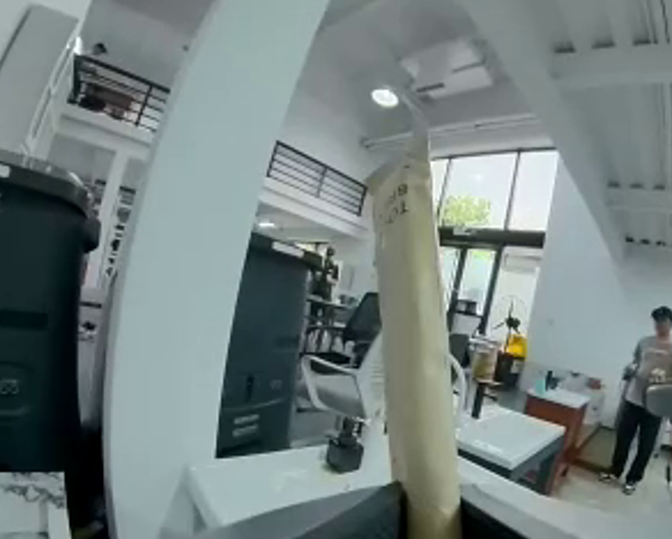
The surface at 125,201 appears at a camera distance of 16.1 feet.
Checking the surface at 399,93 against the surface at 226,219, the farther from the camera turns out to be the surface at 399,93.
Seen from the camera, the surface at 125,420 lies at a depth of 1.9 feet.
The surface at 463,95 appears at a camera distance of 18.7 feet.
